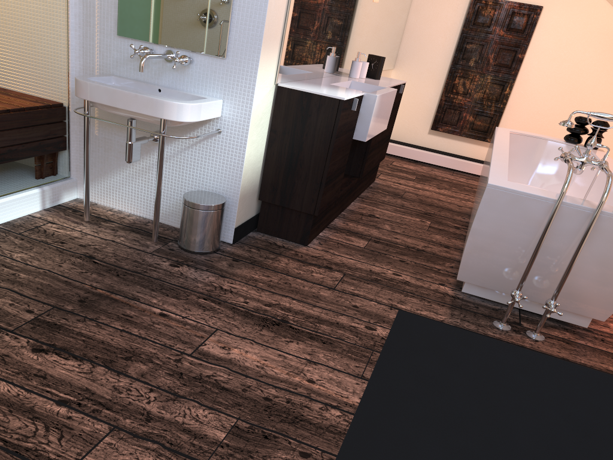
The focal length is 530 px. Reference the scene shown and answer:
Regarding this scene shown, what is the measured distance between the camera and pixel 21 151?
267cm

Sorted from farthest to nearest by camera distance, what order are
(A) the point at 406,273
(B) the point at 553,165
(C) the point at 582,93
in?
(C) the point at 582,93
(B) the point at 553,165
(A) the point at 406,273

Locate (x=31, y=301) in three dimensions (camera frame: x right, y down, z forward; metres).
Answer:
(-1.08, 0.20, 2.09)

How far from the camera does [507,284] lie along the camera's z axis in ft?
8.68

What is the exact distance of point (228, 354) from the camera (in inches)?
78.8

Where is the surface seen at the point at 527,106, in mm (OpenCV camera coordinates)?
(2207, -1445, 5293)

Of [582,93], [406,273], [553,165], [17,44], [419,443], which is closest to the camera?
[419,443]

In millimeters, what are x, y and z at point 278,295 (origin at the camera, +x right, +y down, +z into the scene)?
(-132, 206, 2470)

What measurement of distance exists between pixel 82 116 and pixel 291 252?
1.37m

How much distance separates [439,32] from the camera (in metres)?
5.34

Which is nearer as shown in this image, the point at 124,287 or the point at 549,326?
the point at 124,287

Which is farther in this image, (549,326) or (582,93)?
(582,93)

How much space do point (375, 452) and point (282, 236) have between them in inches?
99.7

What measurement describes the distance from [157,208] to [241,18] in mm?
971

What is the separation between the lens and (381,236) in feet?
11.2

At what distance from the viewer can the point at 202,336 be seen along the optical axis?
6.81 ft

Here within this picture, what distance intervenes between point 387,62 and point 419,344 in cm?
485

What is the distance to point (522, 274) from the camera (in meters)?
2.43

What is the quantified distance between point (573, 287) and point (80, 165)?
2699 millimetres

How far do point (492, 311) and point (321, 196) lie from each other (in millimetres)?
1072

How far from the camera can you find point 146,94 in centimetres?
238

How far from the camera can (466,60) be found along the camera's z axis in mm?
5295

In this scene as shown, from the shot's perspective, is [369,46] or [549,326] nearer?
[549,326]
